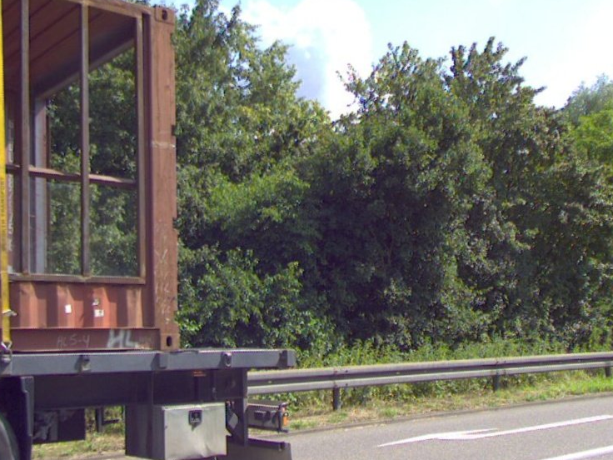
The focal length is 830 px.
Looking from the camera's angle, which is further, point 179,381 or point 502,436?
point 502,436

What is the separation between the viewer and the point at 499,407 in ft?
45.3

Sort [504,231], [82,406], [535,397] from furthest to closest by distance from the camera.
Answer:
[504,231], [535,397], [82,406]

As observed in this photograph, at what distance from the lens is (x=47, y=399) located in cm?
610

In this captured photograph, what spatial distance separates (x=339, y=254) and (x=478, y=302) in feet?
14.0

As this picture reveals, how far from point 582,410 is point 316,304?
546cm

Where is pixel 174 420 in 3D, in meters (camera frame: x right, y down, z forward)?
(-1.02, 1.41, 6.24)

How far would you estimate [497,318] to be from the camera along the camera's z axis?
2108 centimetres

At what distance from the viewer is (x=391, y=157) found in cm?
1785

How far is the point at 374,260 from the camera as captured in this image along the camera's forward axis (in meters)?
17.9

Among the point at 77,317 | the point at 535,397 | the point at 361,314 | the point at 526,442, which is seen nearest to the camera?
the point at 77,317

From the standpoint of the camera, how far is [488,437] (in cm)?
1016

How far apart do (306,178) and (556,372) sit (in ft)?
23.6

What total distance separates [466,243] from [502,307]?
1.87m

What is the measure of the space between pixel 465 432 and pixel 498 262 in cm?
1154

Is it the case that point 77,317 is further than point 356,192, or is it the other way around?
point 356,192

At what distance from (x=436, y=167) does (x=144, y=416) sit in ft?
40.6

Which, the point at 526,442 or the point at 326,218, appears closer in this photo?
the point at 526,442

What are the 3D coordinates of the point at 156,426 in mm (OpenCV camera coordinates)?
(-1184, 1497, 6388)

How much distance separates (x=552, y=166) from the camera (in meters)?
23.2

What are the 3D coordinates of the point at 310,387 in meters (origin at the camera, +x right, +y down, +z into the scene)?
(0.05, 2.20, 11.87)

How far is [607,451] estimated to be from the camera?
29.2 feet

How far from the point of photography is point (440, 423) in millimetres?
11714
